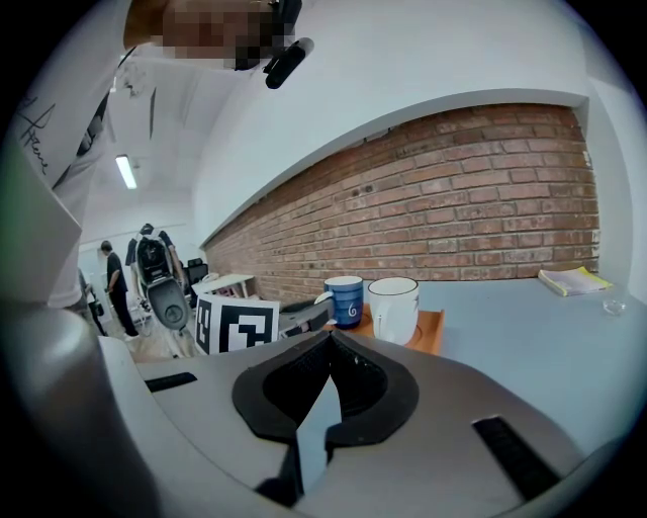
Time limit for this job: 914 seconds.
Estimate depth: pixel <332, 119>. Give it in centimetres. Leave out the unit.
53.4
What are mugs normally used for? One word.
Drinking
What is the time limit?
The time limit is 914 seconds.
Measure the straight-line distance from pixel <247, 239> to the blue cup at <346, 298>. Give it in centimetres. Leave out the unit.
153.6
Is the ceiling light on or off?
Switched on
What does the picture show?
A gripper's wide-angle view of a table with two mugs on a wooden tray beside a brick wall, with people in the background.
distance camera the blue cup at <346, 298>
Give it in centimetres. Leave out the unit.
27.3
